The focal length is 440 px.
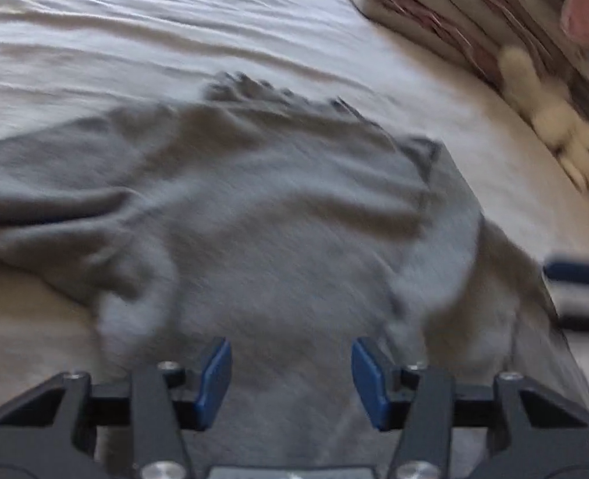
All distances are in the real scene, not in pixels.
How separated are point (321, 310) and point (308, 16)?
49.6 cm

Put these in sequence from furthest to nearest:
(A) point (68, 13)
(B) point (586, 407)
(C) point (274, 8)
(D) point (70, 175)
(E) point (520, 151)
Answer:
(E) point (520, 151) → (C) point (274, 8) → (A) point (68, 13) → (B) point (586, 407) → (D) point (70, 175)

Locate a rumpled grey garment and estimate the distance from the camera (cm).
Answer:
(238,205), 25.4 cm

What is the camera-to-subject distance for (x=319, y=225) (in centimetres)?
27.6

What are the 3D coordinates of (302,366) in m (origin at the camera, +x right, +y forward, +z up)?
(0.004, 0.201, -0.060)

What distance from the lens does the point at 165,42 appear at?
0.352 m

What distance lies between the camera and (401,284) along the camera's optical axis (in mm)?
270

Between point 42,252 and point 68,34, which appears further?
point 68,34

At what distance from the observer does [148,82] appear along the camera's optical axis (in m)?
0.304

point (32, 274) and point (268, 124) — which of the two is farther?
point (268, 124)

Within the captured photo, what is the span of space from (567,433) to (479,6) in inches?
33.39

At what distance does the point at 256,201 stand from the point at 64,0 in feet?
0.962

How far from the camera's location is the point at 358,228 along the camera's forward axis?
296mm

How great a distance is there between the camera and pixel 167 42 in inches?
13.98

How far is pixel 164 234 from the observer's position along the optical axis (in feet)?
0.683

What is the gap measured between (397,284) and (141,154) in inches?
7.02

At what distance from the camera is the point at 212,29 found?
411 mm

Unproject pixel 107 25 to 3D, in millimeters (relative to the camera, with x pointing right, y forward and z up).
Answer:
(-168, 333, 193)
